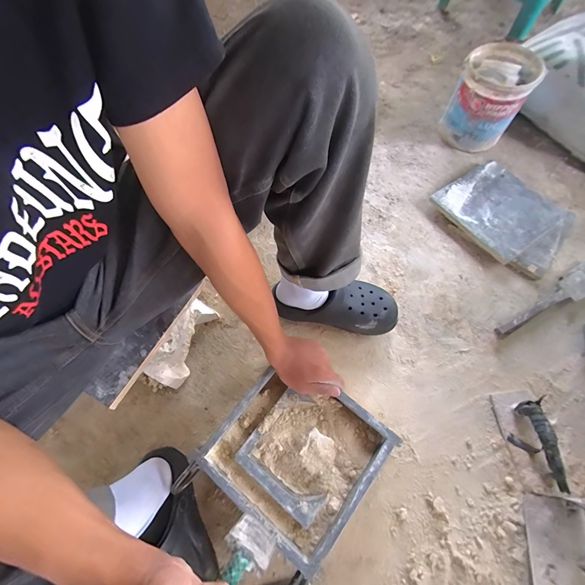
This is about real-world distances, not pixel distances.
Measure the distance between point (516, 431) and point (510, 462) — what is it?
0.198 ft

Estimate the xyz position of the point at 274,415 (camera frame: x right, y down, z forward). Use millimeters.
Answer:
(-28, 197, 472)

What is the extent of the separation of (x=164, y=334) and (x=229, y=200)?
1.030 feet

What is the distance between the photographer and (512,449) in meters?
0.576

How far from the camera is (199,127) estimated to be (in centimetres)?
24.5

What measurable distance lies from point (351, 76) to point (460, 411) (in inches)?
25.48

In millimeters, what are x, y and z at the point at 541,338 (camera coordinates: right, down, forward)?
(572, 107, 675)

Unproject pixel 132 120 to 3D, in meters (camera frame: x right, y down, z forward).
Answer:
(-0.116, -0.124, 0.213)

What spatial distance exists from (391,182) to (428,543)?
2.747 feet

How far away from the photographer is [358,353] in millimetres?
640

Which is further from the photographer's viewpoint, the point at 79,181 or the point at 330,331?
the point at 330,331

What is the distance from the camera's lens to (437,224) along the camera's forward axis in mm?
793

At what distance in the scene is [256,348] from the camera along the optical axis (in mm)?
654

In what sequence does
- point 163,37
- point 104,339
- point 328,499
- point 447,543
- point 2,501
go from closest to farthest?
1. point 163,37
2. point 2,501
3. point 104,339
4. point 328,499
5. point 447,543

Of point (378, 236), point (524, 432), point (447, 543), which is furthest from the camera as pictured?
point (378, 236)

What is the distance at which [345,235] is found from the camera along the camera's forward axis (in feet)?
1.263

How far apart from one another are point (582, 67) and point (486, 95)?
0.728 feet

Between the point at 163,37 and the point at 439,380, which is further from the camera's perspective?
the point at 439,380

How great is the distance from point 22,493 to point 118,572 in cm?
10.2

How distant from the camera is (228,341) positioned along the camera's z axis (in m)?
0.671

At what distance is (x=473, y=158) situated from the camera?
925 mm

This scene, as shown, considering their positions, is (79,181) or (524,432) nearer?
(79,181)

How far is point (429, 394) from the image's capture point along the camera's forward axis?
0.622 m
